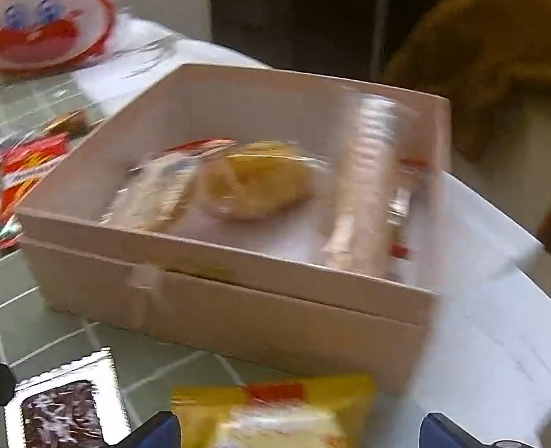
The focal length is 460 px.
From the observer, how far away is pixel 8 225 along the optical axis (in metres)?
0.298

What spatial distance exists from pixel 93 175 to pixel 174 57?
0.333 m

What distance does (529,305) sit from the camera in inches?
9.74

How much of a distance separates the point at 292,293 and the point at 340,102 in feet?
0.612

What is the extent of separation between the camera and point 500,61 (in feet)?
1.885

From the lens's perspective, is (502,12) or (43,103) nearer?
(43,103)

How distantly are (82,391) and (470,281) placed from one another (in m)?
0.219

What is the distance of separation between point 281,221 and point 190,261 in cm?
11.4

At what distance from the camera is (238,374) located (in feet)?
0.688

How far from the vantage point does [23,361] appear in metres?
0.213

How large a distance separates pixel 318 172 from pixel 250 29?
3186 millimetres

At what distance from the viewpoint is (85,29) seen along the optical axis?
1.747ft

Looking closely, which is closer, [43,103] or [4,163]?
[4,163]

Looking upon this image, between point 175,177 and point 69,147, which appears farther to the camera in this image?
point 69,147

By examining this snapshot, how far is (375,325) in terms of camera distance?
17.6 centimetres

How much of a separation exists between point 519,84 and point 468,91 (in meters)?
0.083

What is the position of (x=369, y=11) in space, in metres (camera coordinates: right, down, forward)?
(0.474, -1.142, 2.293)

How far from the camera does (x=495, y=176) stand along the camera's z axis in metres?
0.616

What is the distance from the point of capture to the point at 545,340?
226 mm

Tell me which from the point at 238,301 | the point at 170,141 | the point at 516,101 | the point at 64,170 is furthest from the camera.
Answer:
the point at 516,101

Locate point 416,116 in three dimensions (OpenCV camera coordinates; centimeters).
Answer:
(9.6, -7.7, 31.1)

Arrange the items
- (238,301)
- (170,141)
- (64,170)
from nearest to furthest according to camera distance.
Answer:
(238,301)
(64,170)
(170,141)

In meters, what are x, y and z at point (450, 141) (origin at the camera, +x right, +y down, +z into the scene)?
(0.263, -0.133, 0.681)
